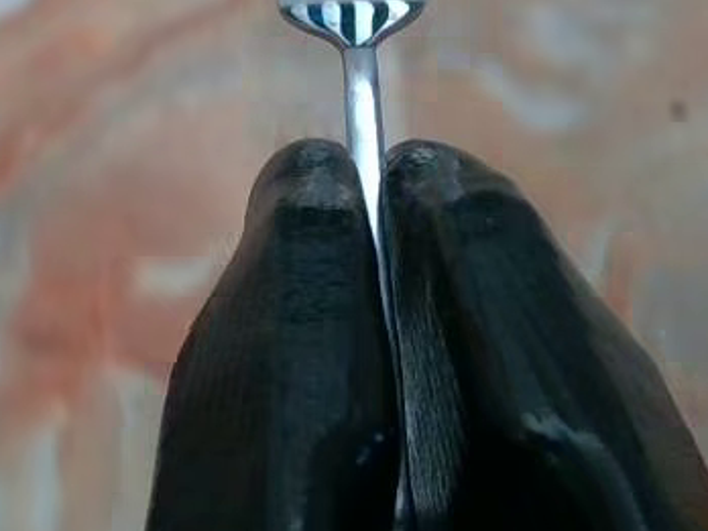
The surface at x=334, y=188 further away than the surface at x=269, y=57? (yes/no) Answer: no
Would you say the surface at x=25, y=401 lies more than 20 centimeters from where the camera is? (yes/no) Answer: no
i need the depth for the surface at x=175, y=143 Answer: 17.1 centimeters
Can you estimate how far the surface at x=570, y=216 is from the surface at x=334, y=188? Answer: 9.5 centimeters
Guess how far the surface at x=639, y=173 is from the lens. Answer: 17.4 centimeters
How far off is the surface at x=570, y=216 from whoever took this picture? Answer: 16.5 centimeters
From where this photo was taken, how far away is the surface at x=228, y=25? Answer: 19.4 centimeters
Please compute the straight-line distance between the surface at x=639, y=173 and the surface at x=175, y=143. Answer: 9.6 centimeters
